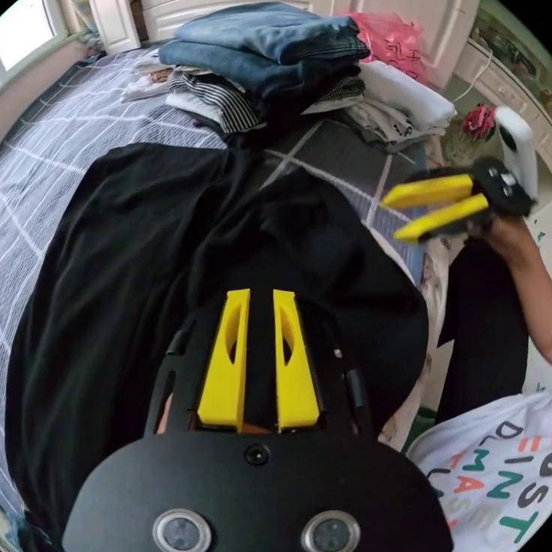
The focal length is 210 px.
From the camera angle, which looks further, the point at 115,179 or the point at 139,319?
the point at 115,179

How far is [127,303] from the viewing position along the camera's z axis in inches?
10.31

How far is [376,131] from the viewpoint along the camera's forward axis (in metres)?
0.439

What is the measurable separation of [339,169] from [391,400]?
1.418 feet

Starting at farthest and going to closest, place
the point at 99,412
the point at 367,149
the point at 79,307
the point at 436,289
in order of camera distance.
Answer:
the point at 367,149 > the point at 436,289 > the point at 79,307 > the point at 99,412

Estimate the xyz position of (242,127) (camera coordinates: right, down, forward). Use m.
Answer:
(-0.055, -0.270, 0.325)

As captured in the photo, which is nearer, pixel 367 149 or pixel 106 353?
pixel 106 353

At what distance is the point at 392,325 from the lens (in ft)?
0.933

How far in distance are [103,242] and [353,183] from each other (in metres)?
0.499

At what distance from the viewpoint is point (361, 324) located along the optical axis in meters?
0.286

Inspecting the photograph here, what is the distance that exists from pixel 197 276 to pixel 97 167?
1.287 ft

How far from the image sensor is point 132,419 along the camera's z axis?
199 mm

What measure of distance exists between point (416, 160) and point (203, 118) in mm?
554

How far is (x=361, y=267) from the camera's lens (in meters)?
0.317

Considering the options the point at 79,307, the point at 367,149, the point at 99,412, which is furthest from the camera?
the point at 367,149

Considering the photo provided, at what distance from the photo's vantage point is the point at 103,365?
0.216 m

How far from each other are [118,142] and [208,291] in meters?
0.502

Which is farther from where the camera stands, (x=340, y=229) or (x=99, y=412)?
(x=340, y=229)

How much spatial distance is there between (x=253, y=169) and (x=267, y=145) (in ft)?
0.282

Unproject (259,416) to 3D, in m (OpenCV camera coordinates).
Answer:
(-0.018, 0.174, 0.226)

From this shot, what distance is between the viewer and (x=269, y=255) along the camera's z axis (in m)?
0.313

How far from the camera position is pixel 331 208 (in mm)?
352

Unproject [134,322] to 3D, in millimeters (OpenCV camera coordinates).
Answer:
(-199, 63, 251)
